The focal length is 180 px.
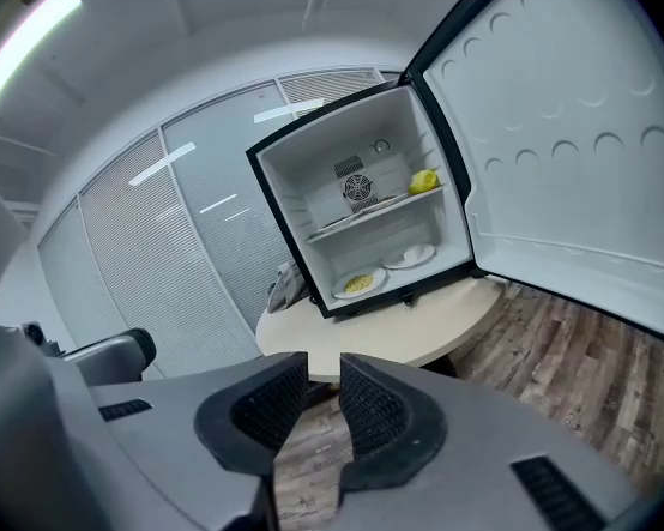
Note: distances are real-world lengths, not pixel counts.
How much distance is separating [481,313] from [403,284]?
0.18 m

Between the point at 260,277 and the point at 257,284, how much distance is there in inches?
2.62

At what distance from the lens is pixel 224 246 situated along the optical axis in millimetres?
1267

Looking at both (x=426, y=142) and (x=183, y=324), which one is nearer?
(x=426, y=142)

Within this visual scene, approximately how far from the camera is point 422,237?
0.57m

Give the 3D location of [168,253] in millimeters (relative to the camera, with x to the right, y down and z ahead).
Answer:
(-1312, -99, 1143)

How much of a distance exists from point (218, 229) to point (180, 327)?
3.031 feet

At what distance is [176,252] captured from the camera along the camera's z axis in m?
1.16

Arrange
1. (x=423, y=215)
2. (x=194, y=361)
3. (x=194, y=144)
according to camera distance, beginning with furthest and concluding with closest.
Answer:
1. (x=194, y=361)
2. (x=194, y=144)
3. (x=423, y=215)

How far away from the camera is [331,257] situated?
630mm

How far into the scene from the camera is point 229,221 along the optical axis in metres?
1.25

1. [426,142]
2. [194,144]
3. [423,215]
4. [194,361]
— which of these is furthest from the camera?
[194,361]

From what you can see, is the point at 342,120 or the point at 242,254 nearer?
the point at 342,120

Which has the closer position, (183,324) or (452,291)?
(452,291)

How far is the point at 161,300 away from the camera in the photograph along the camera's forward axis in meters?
1.15

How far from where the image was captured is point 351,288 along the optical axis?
47.5 centimetres

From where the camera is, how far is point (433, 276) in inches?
15.74

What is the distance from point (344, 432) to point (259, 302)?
109.2 cm

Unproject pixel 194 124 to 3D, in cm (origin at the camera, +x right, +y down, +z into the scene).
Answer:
(-114.3, -120.5, 105.7)

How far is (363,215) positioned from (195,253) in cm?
138.0

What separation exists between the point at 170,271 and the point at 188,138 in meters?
1.12

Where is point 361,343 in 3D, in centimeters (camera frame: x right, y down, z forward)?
(6.3, 16.4, 36.2)

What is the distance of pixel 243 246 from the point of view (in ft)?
4.27
